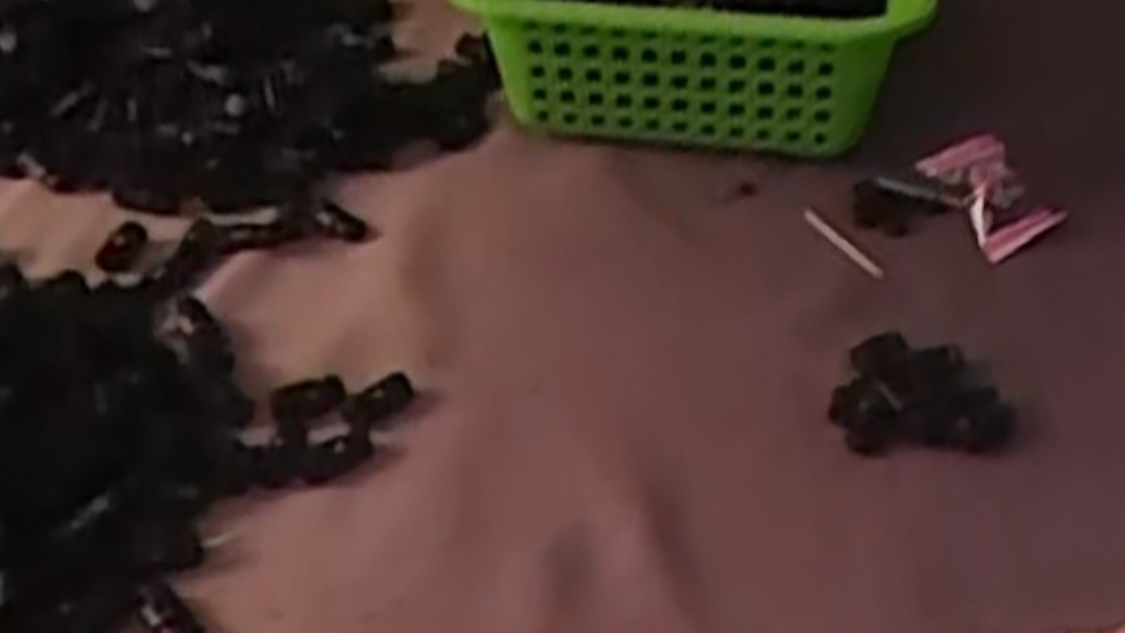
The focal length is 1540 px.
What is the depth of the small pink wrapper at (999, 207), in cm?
70.2
